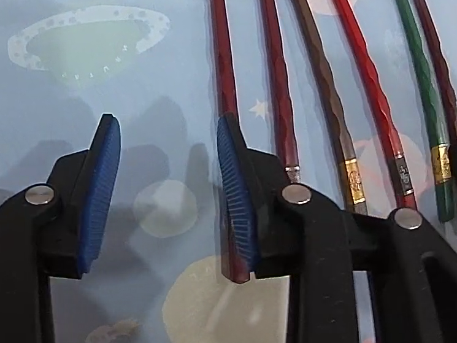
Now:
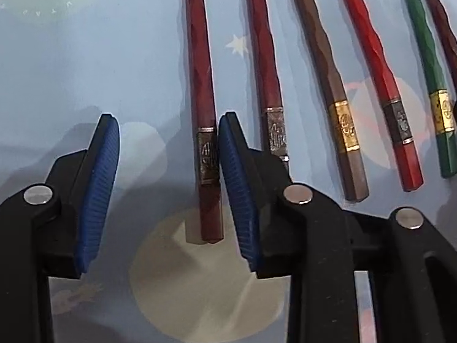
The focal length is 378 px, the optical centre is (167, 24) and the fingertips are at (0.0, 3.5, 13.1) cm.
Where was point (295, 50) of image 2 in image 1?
[312, 113]
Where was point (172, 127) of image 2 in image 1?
[201, 185]
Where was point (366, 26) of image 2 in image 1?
[375, 87]
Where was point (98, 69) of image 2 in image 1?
[134, 131]
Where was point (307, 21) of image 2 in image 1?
[322, 85]
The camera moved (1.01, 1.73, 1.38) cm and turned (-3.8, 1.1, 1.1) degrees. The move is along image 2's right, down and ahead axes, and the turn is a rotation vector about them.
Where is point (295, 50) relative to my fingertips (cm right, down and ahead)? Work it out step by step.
Same point in image 1: (312, 113)
Lens distortion: too large to triangulate
Depth: about 14.8 cm
Right of the camera: about 5.2 cm
Down from the camera: about 1.0 cm
From the fingertips = (right, down, depth) - fingertips = (5.2, 1.0, 14.8) - (0.0, 3.5, 13.1) = (5.2, -2.5, 1.7) cm
Would the fingertips close on that exact spot? no
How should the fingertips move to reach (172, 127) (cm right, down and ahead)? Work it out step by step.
Same point in image 1: (201, 185)
Lens distortion: too large to triangulate
Depth: about 13.0 cm
Right of the camera = (x - centre x) * depth / focal length = (172 - 167) * 13.0 / 378 = 0.2 cm
Down from the camera = (y - centre y) * depth / focal length = (127 - 24) * 13.0 / 378 = 3.5 cm
From the fingertips = (right, down, depth) - fingertips = (0.2, 3.5, 13.0) - (0.0, 3.5, 13.1) = (0.2, 0.0, -0.1) cm
Would the fingertips close on that exact spot? yes
